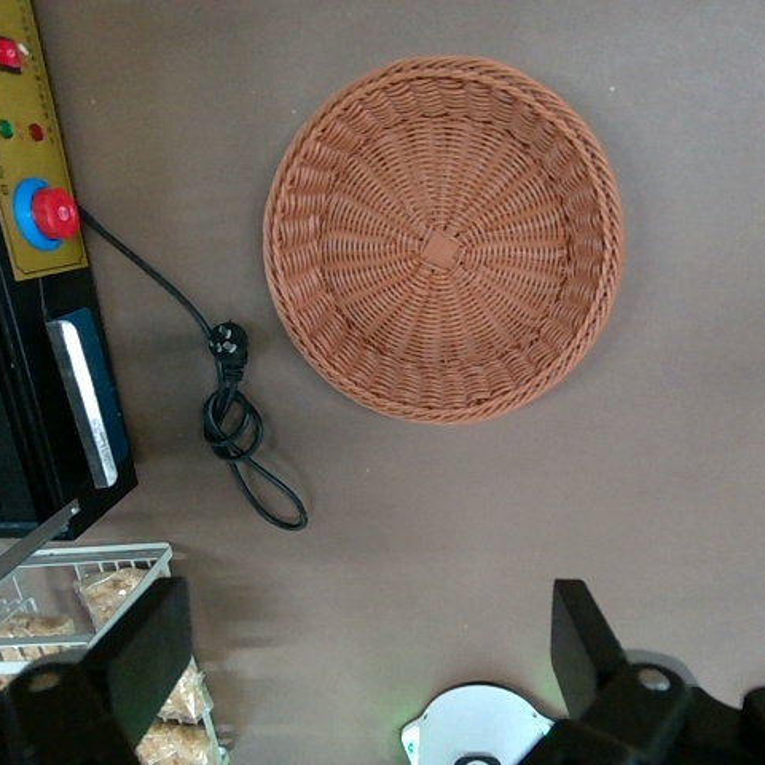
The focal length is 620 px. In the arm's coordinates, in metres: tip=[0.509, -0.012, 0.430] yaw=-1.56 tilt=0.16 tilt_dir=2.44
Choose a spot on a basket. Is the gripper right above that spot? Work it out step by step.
Basket: pixel (443, 235)
Going straight down, the gripper lands at: (454, 317)
Gap right in the picture ≈ -0.009 m
Gap up in the picture ≈ 0.072 m
Picture right, in the arm's axes = (cos(yaw), sin(yaw)) = (cos(-1.56), sin(-1.56)) = (0.011, -1.000)
Picture up, in the arm's axes = (-sin(yaw), cos(yaw)) = (1.000, 0.011)
Move = gap right · picture right + gap up · picture up = -0.009 · (0.011, -1.000) + 0.072 · (1.000, 0.011) = (0.072, 0.010) m
Goal = tip + move = (0.509, -0.012) + (0.072, 0.010) = (0.581, -0.002) m
Distance to move = √(0.072² + 0.010²) = 0.073 m
Lined up (within 0.02 m)? 0.073 ≥ 0.02, so no
